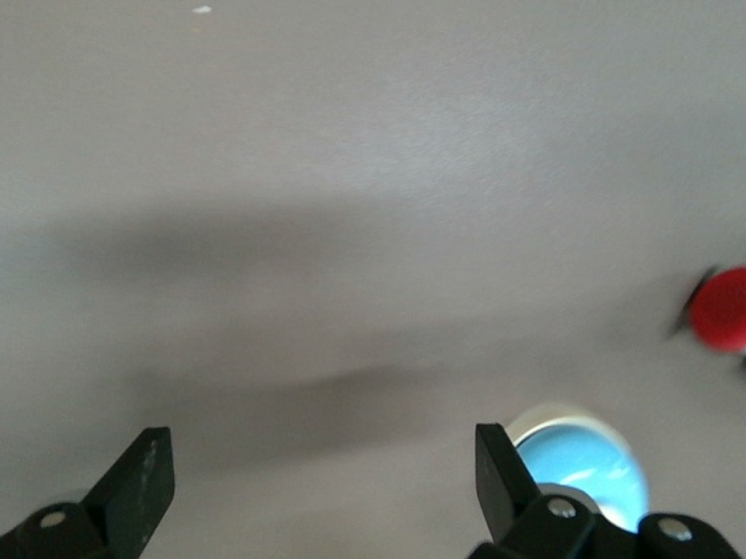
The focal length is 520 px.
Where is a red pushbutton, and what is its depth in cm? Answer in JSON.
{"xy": [734, 310], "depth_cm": 20.6}
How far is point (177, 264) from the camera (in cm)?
21.5
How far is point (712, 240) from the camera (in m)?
0.226
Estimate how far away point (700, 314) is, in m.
0.219
